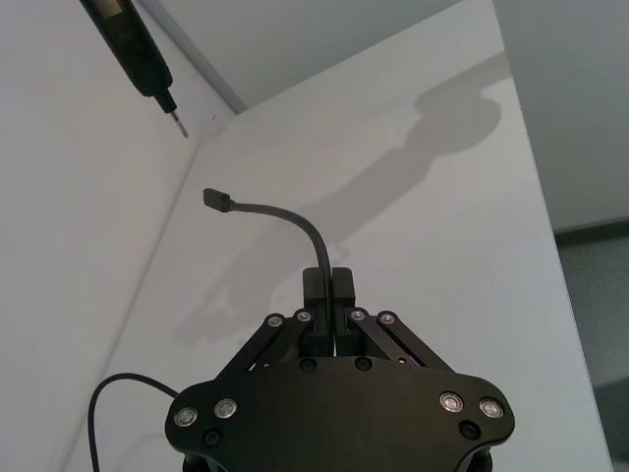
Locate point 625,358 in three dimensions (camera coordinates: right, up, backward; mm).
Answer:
(626, -242, -768)

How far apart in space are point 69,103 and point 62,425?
1.470 feet

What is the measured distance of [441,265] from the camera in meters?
0.32

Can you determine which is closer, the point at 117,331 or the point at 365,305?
the point at 365,305

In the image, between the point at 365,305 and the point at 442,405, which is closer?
the point at 442,405

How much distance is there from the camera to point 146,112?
0.71 m

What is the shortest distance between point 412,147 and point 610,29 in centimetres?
47.3

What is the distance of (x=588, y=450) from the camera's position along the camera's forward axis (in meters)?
0.21

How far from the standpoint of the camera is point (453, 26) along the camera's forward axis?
55.2 cm

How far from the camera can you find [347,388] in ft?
0.37

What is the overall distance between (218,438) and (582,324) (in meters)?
0.97

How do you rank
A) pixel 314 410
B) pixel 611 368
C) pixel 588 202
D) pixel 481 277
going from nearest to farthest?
1. pixel 314 410
2. pixel 481 277
3. pixel 611 368
4. pixel 588 202

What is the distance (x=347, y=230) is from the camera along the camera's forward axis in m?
0.41

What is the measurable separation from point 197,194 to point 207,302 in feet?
0.86

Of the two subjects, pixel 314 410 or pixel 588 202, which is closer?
pixel 314 410

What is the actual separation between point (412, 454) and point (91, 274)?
0.55m

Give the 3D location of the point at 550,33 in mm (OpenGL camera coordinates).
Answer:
(395, 340, -638)

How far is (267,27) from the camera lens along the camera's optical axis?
0.73 m

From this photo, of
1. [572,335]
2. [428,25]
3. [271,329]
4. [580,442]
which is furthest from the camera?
[428,25]

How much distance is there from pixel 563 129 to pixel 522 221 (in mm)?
582

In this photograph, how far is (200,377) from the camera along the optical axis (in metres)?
0.38

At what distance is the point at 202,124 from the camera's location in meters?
0.84

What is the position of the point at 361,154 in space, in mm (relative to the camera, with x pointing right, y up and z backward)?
(58, 102, -476)
